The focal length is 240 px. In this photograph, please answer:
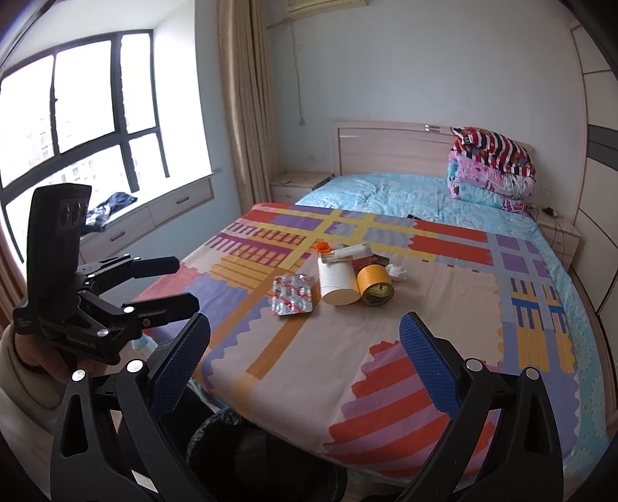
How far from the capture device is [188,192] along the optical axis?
5.039 feet

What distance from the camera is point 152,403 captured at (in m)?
0.055

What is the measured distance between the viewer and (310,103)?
6.319 feet

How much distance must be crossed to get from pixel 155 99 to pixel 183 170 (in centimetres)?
84.7

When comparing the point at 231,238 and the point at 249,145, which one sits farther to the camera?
the point at 249,145

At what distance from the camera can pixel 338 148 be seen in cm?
202.5

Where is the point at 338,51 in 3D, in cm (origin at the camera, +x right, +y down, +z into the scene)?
(26.4, -178.2, 152.4)

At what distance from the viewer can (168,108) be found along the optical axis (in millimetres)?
1623

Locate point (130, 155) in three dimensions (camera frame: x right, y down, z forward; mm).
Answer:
(-1614, -877, 1569)

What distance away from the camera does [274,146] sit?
2.102 meters

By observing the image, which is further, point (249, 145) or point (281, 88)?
point (281, 88)

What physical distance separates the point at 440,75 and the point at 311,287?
1993 millimetres

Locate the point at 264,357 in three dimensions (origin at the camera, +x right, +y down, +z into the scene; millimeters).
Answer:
(-57, 134, 279)

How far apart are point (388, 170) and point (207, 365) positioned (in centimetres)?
203.4

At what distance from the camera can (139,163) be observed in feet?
5.497

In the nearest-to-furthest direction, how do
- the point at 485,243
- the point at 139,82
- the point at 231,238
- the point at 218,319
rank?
the point at 218,319, the point at 485,243, the point at 231,238, the point at 139,82

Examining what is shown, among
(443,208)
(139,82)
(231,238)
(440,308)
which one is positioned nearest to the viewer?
(440,308)

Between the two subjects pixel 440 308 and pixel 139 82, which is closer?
pixel 440 308

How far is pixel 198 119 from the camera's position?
1.475 m

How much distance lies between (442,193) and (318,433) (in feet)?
5.407

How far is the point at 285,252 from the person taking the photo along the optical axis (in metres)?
0.476

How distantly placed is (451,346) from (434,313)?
0.254 metres

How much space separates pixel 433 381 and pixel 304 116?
2387 mm
